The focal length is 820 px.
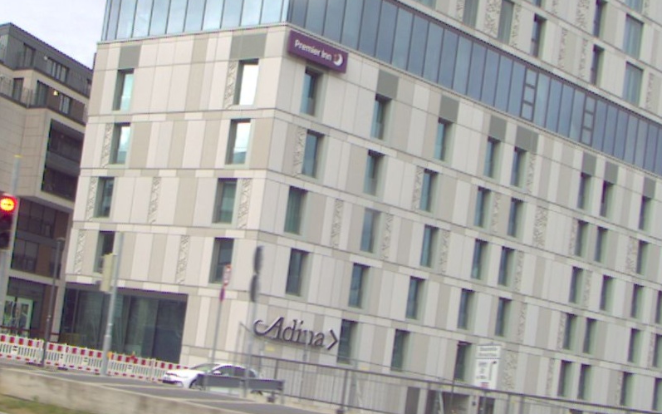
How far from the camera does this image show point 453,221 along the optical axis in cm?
4784

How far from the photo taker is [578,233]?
54726mm

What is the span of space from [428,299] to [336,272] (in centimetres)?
664

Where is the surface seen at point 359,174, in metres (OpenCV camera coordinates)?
(1.36, -1.57, 43.67)

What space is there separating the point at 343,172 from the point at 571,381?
22.0 metres

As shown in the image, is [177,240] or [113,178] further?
[113,178]

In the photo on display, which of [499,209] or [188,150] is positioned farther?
[499,209]

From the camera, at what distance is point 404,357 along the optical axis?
45315 millimetres

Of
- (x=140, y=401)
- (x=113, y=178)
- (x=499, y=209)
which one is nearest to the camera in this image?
(x=140, y=401)

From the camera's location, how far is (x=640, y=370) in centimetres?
5849

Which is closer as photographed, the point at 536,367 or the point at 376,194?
the point at 376,194

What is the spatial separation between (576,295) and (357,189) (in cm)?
1935

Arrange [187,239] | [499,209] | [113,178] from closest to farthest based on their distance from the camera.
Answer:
[187,239]
[113,178]
[499,209]

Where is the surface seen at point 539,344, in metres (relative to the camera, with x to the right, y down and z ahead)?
(12.71, 8.23, 51.98)

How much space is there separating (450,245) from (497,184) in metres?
5.10

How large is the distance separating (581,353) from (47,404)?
157 feet

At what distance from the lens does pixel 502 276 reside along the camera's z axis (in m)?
50.6

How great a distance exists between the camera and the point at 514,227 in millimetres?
51780

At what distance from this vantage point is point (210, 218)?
134 ft

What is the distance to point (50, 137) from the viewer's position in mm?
61019

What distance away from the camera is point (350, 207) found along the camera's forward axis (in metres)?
43.1

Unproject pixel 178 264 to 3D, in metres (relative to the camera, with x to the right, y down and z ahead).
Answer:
(-7.68, 2.75, 41.05)

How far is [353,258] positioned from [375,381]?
6.43m
